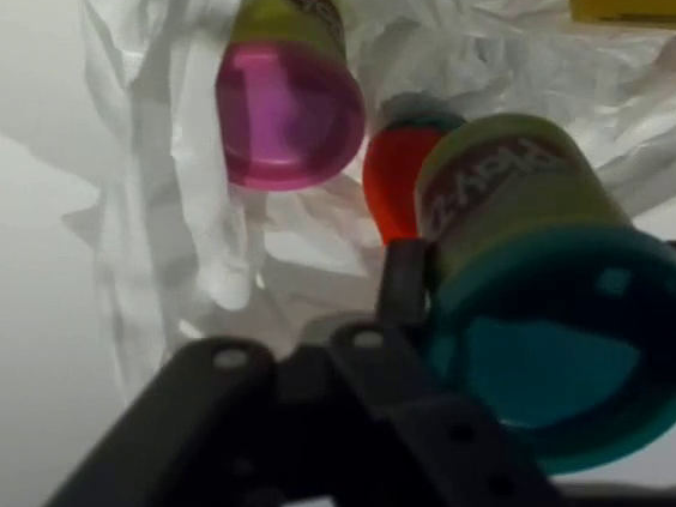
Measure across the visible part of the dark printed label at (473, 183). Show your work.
True size ≈ 2.9 cm
Edges: (420, 211), (549, 144)
Size in pixels = √((549 - 420)² + (211 - 144)²) = 145 px
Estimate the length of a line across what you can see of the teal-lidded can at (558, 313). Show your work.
True size ≈ 7.0 cm
Edges: (421, 168), (667, 429)
Size in pixels = √((667 - 421)² + (429 - 168)²) = 359 px
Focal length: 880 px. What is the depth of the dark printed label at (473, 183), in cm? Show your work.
Depth = focal length × true size / size in pixels = 880 × 2.9 / 145 = 17.6 cm
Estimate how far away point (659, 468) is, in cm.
49.6
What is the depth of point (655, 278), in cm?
14.0
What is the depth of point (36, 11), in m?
0.280
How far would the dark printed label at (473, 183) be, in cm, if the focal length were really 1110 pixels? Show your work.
Depth = focal length × true size / size in pixels = 1110 × 2.9 / 145 = 22.2 cm
